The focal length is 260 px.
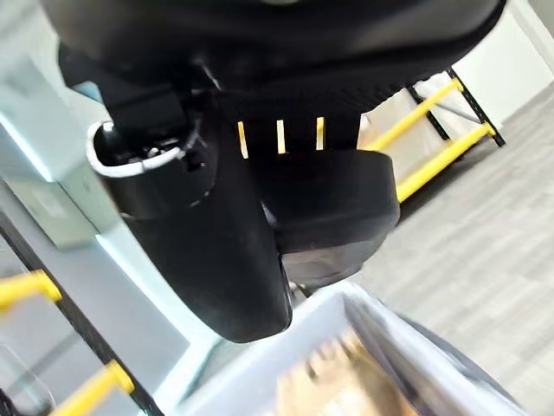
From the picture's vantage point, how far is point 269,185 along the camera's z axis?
8.8cm

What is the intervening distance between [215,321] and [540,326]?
3.118ft

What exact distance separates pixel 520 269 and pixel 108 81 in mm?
1172

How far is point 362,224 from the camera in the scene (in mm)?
88

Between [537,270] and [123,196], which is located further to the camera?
[537,270]

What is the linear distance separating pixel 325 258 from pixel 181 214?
0.052 m

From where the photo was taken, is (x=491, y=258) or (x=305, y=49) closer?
(x=305, y=49)

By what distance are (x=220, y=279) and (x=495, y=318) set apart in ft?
3.270

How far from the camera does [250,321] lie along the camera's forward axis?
0.268 feet

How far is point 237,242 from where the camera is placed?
67mm

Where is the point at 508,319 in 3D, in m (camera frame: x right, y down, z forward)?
(0.659, 0.294, 0.739)

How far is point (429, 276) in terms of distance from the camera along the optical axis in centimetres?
108.3

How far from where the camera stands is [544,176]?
3.818ft

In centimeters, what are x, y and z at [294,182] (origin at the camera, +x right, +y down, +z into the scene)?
(0.6, -1.2, 9.0)

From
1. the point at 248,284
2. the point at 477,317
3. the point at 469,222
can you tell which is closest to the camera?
the point at 248,284

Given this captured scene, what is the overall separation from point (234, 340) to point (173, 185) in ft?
0.189

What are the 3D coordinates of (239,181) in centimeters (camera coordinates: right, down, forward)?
(-0.9, -0.9, 6.5)

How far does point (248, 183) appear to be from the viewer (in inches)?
2.70

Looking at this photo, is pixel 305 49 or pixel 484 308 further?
pixel 484 308

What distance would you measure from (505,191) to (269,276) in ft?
5.318

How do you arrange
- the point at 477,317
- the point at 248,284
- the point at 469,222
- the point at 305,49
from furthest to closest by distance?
the point at 469,222 > the point at 477,317 > the point at 248,284 > the point at 305,49

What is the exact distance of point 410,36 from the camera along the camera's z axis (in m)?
0.047

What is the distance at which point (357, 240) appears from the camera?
0.090 meters
